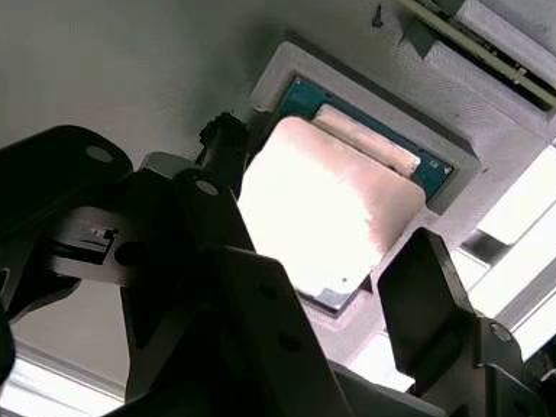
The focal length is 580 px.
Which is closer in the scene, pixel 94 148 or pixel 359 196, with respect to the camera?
pixel 94 148

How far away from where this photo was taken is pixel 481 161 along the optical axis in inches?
6.07

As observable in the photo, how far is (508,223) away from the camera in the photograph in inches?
6.73

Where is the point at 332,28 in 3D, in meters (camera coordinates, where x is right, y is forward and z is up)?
(0.013, 0.140, 0.043)

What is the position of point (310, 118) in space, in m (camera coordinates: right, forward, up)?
(0.008, 0.137, 0.021)

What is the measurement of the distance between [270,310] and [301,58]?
6.8 cm

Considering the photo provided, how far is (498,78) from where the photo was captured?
0.399 feet

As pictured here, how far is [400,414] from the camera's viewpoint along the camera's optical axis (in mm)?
87

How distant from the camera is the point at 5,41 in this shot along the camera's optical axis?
146 millimetres

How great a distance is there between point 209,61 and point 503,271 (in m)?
0.11

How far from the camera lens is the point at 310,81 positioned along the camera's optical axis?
0.13 metres

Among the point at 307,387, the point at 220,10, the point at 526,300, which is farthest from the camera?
the point at 526,300

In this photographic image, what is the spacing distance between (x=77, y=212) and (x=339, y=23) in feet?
0.25

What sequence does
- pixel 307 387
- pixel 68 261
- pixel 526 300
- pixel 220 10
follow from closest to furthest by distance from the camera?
pixel 307 387, pixel 68 261, pixel 220 10, pixel 526 300

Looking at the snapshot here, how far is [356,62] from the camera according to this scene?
0.471 feet

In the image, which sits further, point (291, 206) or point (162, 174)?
point (291, 206)

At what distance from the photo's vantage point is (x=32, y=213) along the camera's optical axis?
8.8 centimetres

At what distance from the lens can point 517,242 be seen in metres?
0.17

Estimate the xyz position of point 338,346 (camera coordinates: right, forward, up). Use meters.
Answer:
(0.020, 0.191, -0.047)

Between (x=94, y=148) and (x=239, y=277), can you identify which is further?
(x=94, y=148)

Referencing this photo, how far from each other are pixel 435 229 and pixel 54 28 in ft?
0.38

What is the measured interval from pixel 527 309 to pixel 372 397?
12.0 cm

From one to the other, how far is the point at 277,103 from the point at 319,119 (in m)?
0.01
